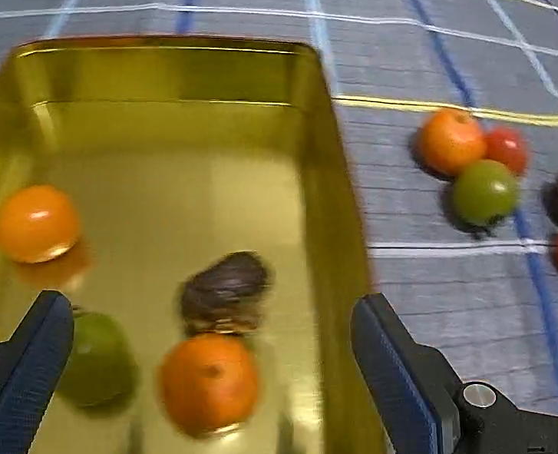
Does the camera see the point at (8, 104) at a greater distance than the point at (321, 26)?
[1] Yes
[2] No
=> 2
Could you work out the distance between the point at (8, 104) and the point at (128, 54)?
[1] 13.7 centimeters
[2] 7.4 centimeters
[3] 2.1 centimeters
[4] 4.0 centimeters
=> 2
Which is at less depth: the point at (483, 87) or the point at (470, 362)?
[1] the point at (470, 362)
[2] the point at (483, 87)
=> 1
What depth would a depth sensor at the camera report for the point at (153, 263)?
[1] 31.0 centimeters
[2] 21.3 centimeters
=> 2
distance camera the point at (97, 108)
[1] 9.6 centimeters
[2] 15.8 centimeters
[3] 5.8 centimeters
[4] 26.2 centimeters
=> 4
